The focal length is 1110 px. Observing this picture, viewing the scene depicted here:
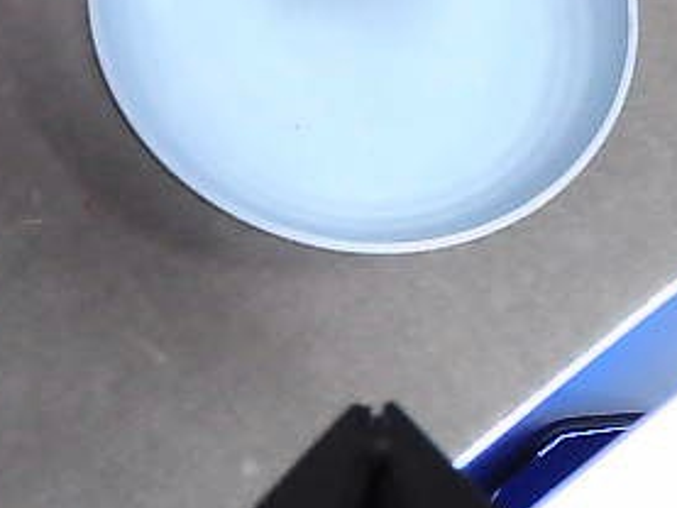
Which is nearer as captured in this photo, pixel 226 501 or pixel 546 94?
pixel 226 501

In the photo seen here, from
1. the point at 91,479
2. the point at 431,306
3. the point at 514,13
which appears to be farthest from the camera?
the point at 514,13

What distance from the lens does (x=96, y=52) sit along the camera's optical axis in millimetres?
410

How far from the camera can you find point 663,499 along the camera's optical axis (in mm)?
374

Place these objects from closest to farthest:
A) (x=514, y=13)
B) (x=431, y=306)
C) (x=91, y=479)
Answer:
(x=91, y=479)
(x=431, y=306)
(x=514, y=13)

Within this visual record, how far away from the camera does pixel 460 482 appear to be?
10.7 cm

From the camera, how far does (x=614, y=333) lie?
0.391 m

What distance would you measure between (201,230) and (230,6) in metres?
0.089

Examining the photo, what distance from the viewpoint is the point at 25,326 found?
14.86 inches

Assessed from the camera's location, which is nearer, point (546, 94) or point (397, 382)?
point (397, 382)

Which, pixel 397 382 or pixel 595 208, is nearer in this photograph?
pixel 397 382

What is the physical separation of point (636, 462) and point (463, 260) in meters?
0.091

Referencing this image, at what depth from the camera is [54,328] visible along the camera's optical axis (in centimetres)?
37.8

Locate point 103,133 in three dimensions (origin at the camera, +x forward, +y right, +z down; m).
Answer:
(0.401, -0.084, -0.044)

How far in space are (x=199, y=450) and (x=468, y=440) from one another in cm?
9.0

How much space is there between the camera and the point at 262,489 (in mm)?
368

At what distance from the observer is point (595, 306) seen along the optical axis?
395 mm

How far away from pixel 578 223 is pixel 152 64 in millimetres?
165

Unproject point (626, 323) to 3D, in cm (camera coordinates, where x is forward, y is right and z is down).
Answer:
(39.3, 10.3, 2.5)

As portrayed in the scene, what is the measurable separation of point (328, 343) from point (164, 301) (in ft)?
0.190

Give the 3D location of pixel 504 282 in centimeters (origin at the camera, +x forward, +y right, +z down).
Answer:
(39.6, 6.0, 1.0)

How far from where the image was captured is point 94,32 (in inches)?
15.20

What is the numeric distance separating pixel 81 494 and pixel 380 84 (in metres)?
0.178
